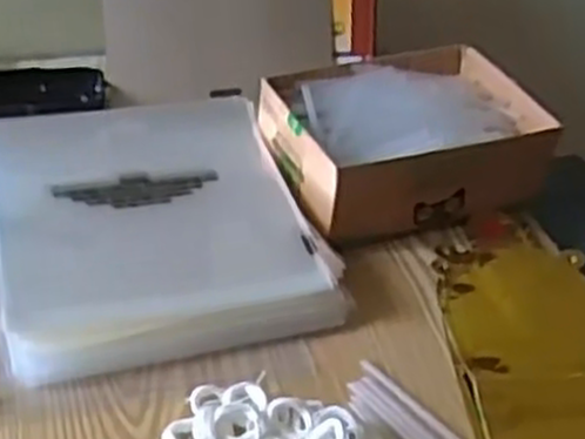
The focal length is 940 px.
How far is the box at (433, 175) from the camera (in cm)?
68.9
